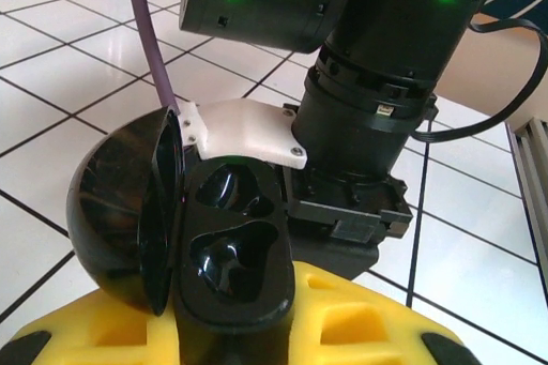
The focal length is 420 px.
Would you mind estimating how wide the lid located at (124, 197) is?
Around 2.0 centimeters
